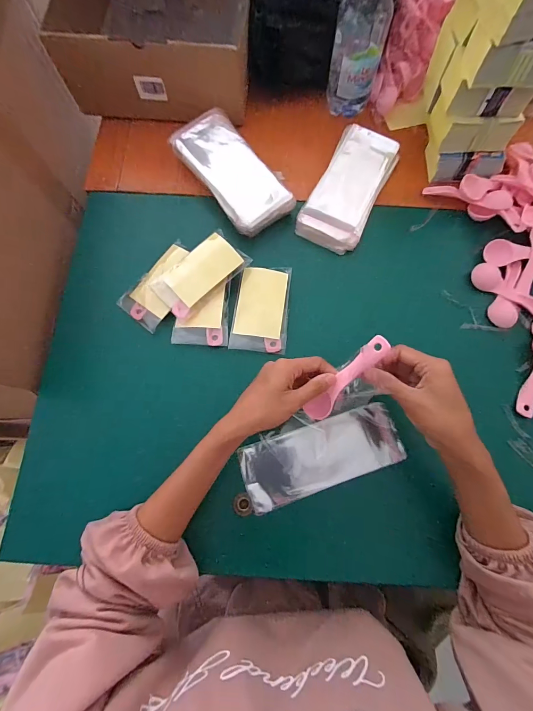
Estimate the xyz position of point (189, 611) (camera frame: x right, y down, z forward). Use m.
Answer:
(-0.094, 0.312, 0.385)

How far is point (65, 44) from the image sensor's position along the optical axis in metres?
0.429

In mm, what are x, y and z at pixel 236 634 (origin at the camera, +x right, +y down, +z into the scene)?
(-29, 270, 305)

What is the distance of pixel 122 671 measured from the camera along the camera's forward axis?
235 millimetres

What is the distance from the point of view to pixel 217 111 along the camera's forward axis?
0.447 metres

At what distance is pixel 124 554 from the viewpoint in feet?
0.904

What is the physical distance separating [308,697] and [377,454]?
0.216 m

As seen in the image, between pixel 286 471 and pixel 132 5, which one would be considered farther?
pixel 132 5

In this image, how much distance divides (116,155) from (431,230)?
1.575 ft

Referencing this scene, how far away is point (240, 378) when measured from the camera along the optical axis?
40.1 cm

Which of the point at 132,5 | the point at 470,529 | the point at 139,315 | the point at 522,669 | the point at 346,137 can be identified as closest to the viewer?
the point at 522,669

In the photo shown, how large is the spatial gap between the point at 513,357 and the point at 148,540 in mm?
466

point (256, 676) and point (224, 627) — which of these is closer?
point (256, 676)

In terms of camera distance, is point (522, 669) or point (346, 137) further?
point (346, 137)

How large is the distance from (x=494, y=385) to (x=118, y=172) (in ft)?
1.965

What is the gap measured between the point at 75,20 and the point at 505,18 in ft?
1.929

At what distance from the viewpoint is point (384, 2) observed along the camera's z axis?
1.195ft

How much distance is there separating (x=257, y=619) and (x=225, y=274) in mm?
388

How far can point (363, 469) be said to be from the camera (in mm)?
366

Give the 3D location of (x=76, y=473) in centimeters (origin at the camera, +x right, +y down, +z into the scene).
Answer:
(-23.2, 14.4, 38.6)

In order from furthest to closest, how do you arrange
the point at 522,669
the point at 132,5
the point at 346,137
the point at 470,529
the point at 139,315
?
the point at 132,5 > the point at 346,137 > the point at 139,315 > the point at 470,529 > the point at 522,669

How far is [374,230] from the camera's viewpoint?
457 mm

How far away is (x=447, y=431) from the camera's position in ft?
0.905
